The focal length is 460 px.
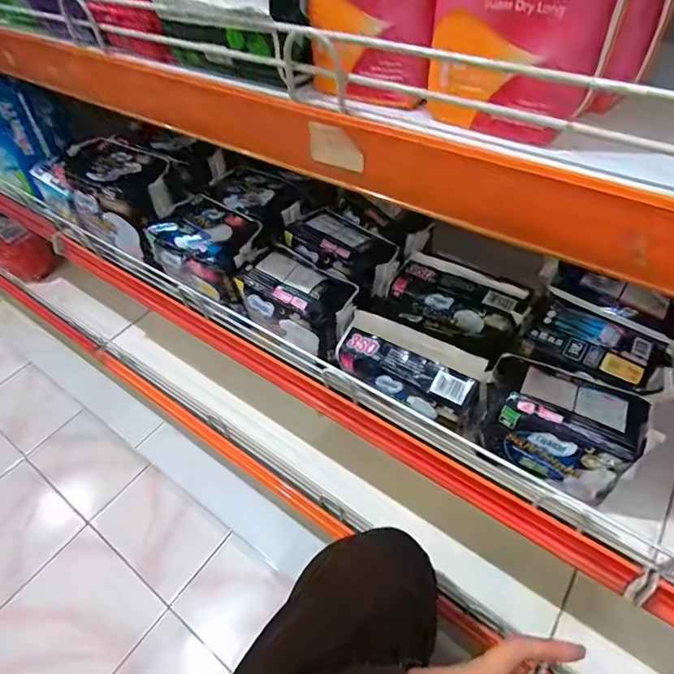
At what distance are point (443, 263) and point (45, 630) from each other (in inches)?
48.11

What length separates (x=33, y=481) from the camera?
4.021ft

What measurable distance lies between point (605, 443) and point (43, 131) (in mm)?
895

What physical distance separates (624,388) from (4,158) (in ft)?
3.244

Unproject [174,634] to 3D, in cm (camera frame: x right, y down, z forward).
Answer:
(-38.6, 70.9, 109.3)

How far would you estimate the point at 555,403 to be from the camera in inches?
14.66

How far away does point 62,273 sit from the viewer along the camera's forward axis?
104.3 cm

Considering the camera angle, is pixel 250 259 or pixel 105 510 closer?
pixel 250 259

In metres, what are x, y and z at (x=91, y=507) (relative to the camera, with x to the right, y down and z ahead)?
(-0.697, 0.485, 1.303)

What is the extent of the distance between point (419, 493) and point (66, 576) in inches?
33.65

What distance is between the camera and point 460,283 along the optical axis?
1.644 feet

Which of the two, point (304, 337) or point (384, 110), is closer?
point (384, 110)

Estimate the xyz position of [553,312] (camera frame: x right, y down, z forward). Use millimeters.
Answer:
(204, -23, 434)

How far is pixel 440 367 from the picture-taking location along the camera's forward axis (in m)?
0.418

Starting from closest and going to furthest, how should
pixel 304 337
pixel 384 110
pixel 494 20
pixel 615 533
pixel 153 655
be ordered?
pixel 494 20
pixel 384 110
pixel 615 533
pixel 304 337
pixel 153 655

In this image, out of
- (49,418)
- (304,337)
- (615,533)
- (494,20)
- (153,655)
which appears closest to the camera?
(494,20)

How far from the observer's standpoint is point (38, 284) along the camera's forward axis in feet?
3.372

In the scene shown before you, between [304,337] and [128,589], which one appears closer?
[304,337]

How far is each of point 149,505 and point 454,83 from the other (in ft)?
3.969

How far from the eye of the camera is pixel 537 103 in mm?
234

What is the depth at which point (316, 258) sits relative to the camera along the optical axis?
52.1cm

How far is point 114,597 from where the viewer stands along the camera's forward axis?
1.120m

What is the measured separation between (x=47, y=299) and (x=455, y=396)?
1036 mm
